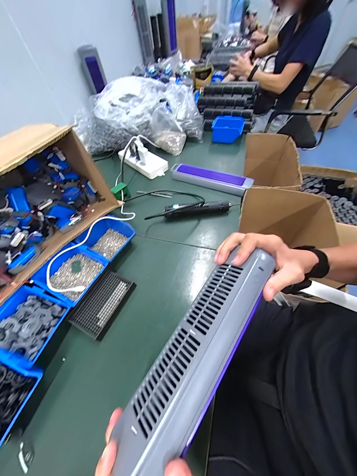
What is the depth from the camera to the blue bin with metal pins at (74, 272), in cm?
42.0
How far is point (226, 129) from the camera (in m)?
0.773
